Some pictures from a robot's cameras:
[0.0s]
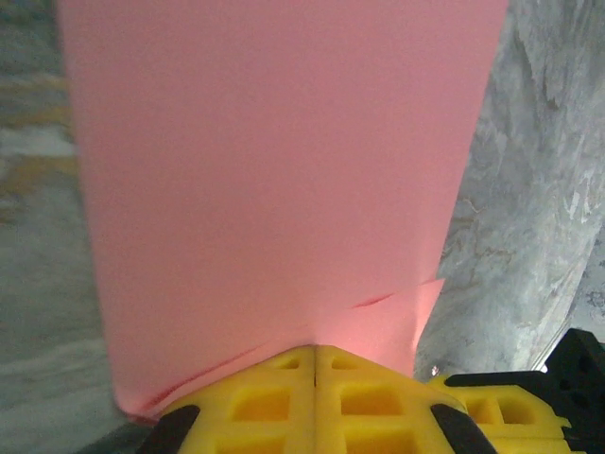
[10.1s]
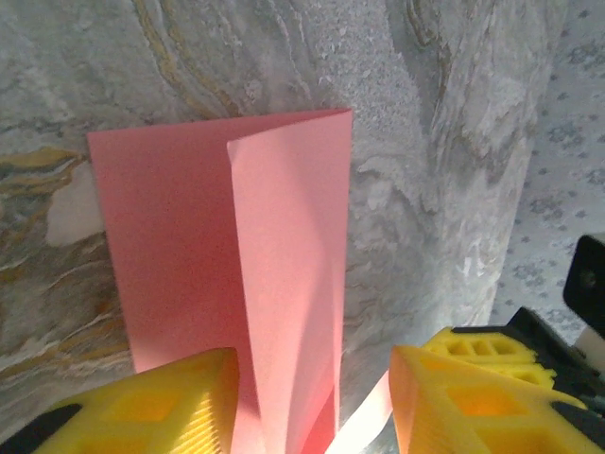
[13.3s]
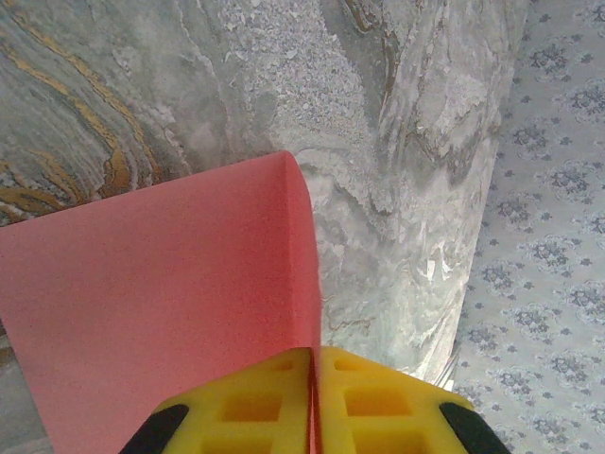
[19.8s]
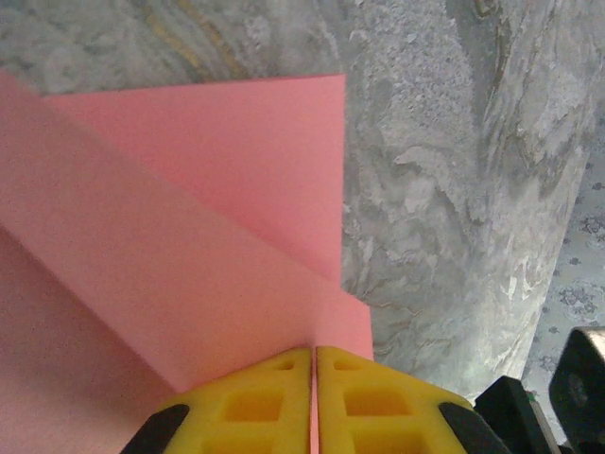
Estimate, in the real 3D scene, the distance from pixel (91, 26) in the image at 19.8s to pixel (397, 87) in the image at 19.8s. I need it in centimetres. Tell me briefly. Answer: About 9 cm.
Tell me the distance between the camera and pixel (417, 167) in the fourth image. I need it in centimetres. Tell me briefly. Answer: About 14 cm.
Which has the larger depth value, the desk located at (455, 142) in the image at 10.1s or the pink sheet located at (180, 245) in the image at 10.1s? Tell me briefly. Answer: The desk, by depth.
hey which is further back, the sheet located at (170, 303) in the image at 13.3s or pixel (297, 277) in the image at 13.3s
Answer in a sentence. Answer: Pixel (297, 277) in the image at 13.3s lies farther out.
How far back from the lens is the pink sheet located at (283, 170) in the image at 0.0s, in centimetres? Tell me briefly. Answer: Around 7 cm.
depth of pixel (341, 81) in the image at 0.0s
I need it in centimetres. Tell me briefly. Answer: 7 cm, roughly.
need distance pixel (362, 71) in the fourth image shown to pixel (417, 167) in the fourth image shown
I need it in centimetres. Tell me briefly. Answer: Around 5 cm.
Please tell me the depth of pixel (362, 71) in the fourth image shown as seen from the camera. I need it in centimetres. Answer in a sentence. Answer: Its depth is about 11 cm.
